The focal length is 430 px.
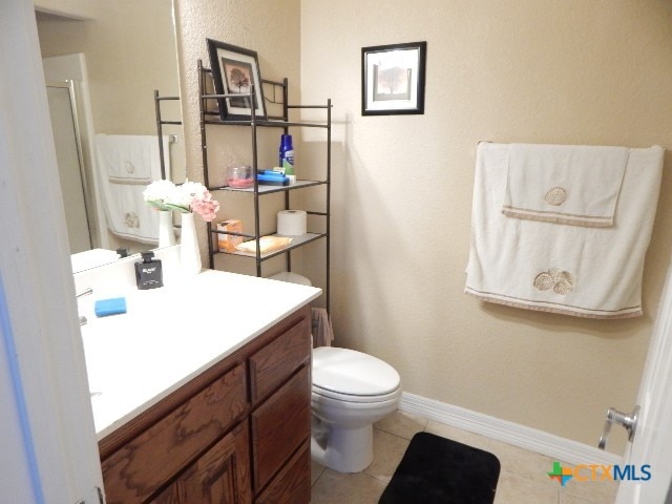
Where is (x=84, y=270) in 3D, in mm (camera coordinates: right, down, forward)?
(-791, 58, 1357)

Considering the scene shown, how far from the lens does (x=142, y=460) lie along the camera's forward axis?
88 centimetres

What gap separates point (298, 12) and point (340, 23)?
23 cm

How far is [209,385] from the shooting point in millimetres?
1037

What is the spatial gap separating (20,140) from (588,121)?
181 centimetres

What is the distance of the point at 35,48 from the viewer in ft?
1.32

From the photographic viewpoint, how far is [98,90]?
4.33 feet

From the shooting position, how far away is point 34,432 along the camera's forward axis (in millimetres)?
452

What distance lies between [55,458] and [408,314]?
5.98 feet

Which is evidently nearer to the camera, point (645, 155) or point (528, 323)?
point (645, 155)

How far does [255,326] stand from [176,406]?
312mm

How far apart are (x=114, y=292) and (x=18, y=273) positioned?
1.14m

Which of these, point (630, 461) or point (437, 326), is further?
point (437, 326)

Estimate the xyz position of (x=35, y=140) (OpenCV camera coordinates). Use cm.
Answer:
(-28, -11, 41)

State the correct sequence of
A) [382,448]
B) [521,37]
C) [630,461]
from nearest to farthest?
[630,461], [521,37], [382,448]

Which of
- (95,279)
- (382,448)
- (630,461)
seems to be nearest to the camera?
(630,461)

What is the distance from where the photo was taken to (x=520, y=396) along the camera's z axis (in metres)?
2.00

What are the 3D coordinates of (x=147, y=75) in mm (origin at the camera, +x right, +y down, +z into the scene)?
(-630, -591, 1441)

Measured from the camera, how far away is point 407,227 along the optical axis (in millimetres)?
2064

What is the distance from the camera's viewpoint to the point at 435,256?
2035 millimetres

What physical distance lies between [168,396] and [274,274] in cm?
126

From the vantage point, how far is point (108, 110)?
135 centimetres

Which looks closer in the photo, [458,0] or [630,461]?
[630,461]
